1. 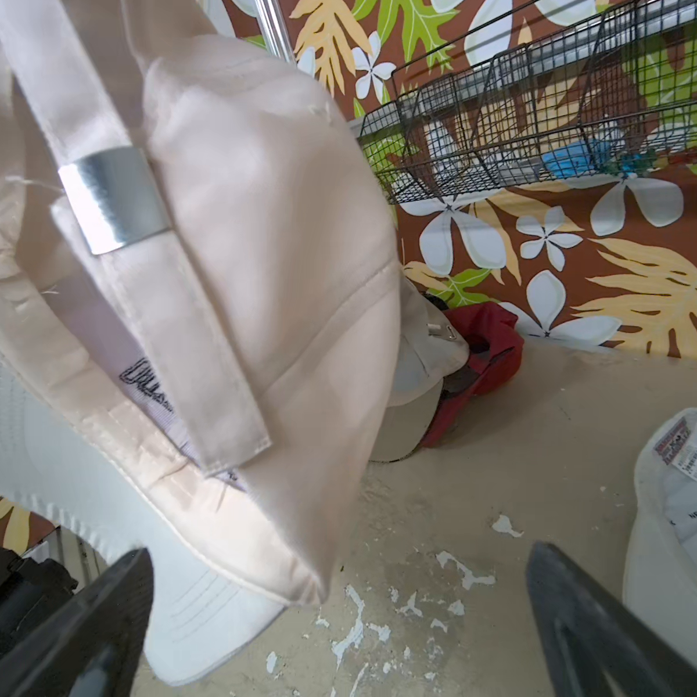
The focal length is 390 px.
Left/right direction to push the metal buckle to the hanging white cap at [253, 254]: right.
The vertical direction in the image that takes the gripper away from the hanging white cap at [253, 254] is down.
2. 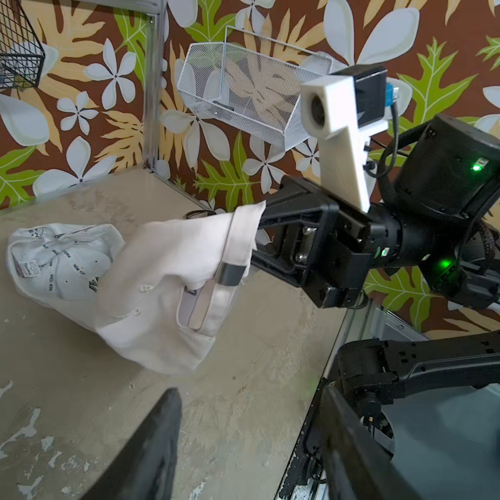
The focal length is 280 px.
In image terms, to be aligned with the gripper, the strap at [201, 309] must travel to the right.
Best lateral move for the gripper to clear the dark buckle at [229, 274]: right.
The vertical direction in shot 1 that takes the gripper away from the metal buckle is down.
